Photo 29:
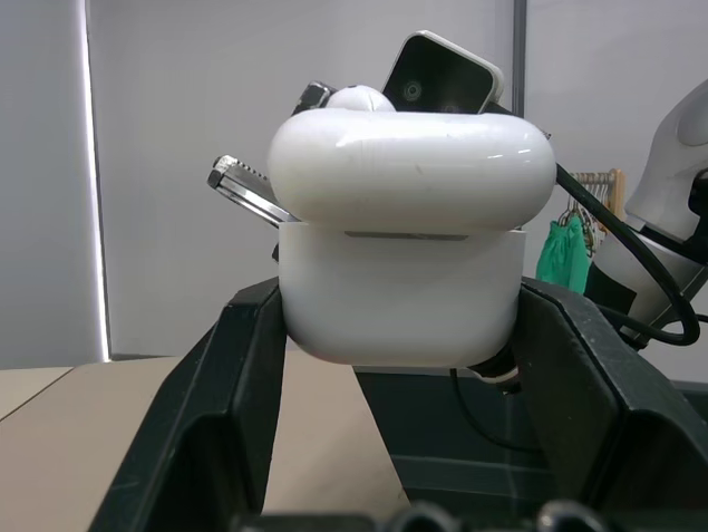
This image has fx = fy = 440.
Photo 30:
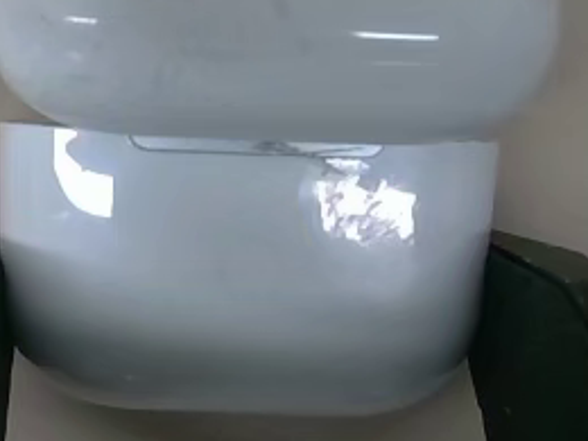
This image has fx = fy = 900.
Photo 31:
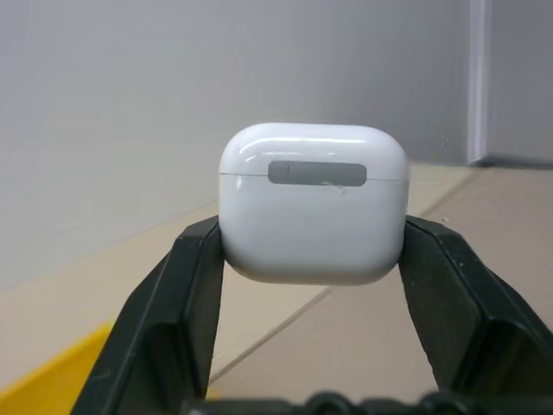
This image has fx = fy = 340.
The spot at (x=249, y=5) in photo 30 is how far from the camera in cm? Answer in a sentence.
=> The camera sees the spot at (x=249, y=5) in photo 30 at a depth of 7.0 cm.
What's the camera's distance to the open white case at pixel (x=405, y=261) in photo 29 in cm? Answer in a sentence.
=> The open white case at pixel (x=405, y=261) in photo 29 lies at roughly 8.5 cm from the camera.
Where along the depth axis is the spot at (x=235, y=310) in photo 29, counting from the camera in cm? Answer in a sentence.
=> Judging by eye, the spot at (x=235, y=310) in photo 29 is 8.1 cm from the camera.
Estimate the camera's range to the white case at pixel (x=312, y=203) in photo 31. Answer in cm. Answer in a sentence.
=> From the lens, the white case at pixel (x=312, y=203) in photo 31 is about 8.4 cm away.
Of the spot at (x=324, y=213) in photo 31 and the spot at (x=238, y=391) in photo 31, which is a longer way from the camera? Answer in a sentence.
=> Between the spot at (x=238, y=391) in photo 31 and the spot at (x=324, y=213) in photo 31, the one that lies farther from the camera is the spot at (x=238, y=391) in photo 31.
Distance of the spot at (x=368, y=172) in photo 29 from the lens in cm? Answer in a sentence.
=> Looking through the camera, the spot at (x=368, y=172) in photo 29 is about 7.2 cm away.
